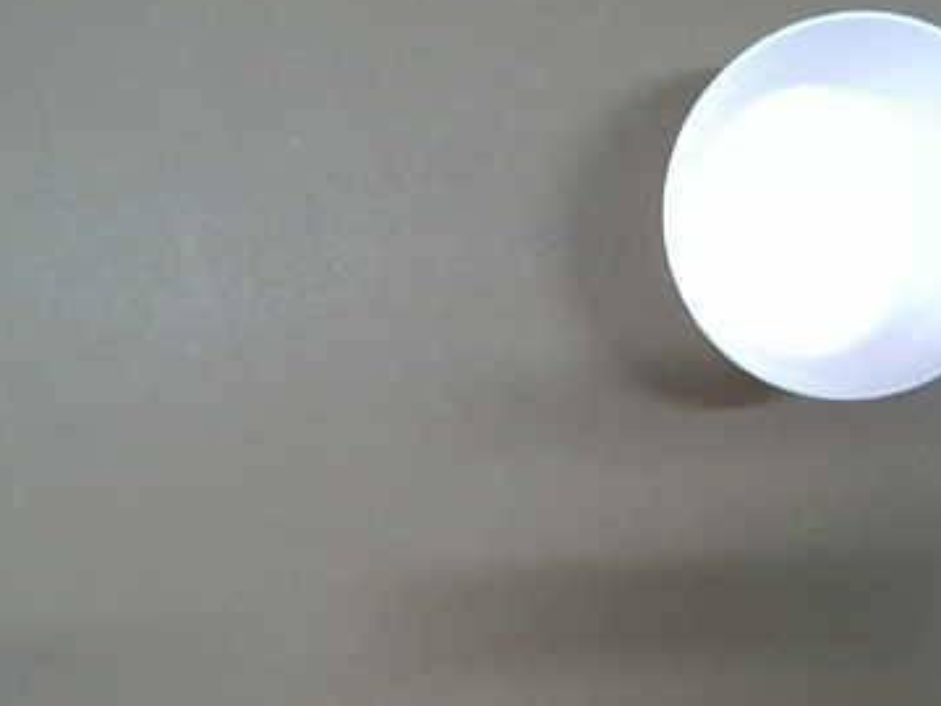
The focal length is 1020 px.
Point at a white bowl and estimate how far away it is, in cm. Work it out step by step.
Pixel: (856, 176)
Edges: (854, 11), (854, 398)
Apparent size = 398 - 11 = 387 px
Real size ≈ 12.2 cm
Distance = focal length * real size / apparent size = 1020 * 12.2 / 387 = 32.2 cm
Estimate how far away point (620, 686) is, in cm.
38.0
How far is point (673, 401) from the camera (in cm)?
36.8
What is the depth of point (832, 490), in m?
0.371
